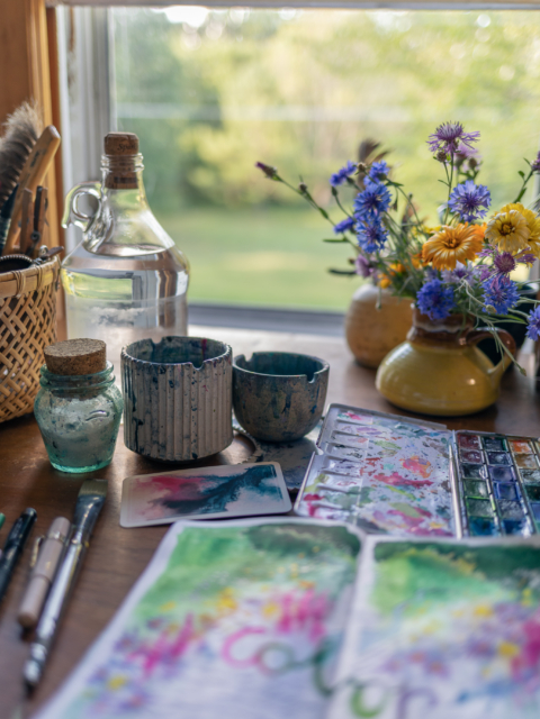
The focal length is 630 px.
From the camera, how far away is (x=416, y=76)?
4.73 ft

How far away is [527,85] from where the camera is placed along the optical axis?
1.23 meters

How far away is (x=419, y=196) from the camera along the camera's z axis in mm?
1438

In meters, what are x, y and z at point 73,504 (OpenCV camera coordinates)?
(-0.18, 0.13, 0.57)

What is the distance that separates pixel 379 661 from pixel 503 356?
1.52ft

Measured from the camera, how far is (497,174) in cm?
137

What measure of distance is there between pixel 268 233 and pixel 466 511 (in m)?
3.11

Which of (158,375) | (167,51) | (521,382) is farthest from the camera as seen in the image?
(167,51)

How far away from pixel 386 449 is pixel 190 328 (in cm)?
64

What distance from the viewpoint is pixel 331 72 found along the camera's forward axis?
1.61 meters

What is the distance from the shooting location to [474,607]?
0.42m

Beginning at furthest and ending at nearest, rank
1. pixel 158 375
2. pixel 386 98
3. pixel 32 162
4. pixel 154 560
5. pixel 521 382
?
pixel 386 98, pixel 521 382, pixel 32 162, pixel 158 375, pixel 154 560

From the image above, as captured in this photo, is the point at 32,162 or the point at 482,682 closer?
the point at 482,682

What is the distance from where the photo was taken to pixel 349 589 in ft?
1.44

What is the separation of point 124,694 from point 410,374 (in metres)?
0.52

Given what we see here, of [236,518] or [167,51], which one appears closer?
[236,518]

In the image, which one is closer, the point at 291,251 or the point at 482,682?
the point at 482,682

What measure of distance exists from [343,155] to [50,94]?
905mm

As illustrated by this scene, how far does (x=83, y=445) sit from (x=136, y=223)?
294 millimetres

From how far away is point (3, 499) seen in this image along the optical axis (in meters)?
0.58

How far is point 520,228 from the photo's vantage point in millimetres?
615

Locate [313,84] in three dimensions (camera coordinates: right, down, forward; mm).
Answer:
(116, -737, 1688)

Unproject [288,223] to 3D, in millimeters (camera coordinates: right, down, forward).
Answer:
(96, -707, 3258)
